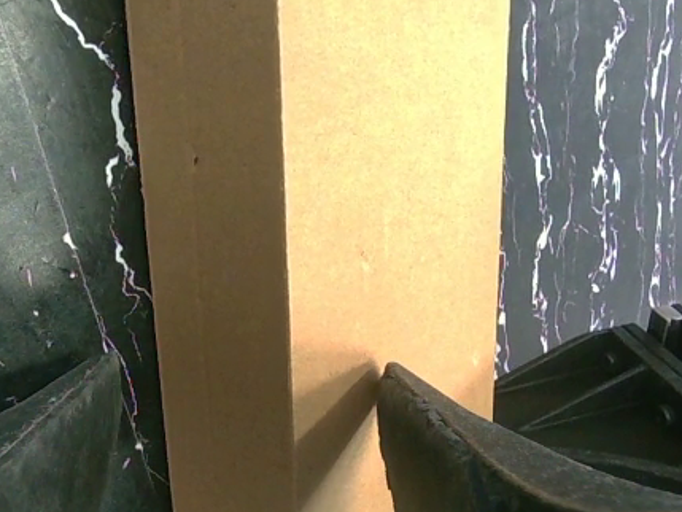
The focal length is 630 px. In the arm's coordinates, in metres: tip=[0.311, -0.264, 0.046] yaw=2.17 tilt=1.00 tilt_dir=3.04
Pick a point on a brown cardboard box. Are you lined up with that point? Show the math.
Brown cardboard box: at (318, 54)
Spot straight below the gripper: (244, 377)
Offset right in the picture ~ -0.006 m (as if seen from straight overhead; perspective puts the point's pixel right of the landing spot)
Offset up in the picture ~ 0.069 m
Picture right, in the arm's axes = (cos(yaw), sin(yaw)) = (cos(2.17), sin(2.17)) = (-0.564, 0.826)
Picture up, in the arm's axes = (-sin(yaw), cos(yaw)) = (-0.826, -0.564)
Move = offset right * picture right + offset up * picture up = -0.006 * (-0.564, 0.826) + 0.069 * (-0.826, -0.564) = (-0.054, -0.044) m
Target = tip + move = (0.311, -0.264) + (-0.054, -0.044) = (0.257, -0.308) m
Distance to move = sqrt((-0.054)**2 + (-0.044)**2) = 0.070 m
Lined up (within 0.02 m)? 0.070 >= 0.02, so no
